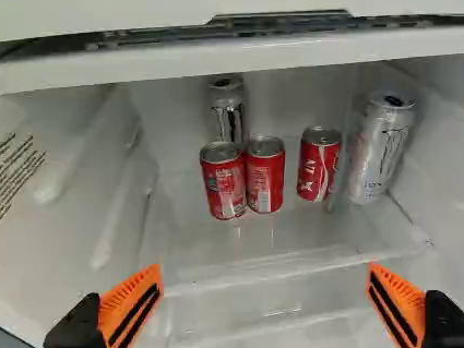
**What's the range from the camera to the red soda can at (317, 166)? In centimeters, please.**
36.8 centimeters

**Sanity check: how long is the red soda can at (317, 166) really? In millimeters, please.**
111 millimeters

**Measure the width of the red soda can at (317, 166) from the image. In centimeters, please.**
5.3 centimeters

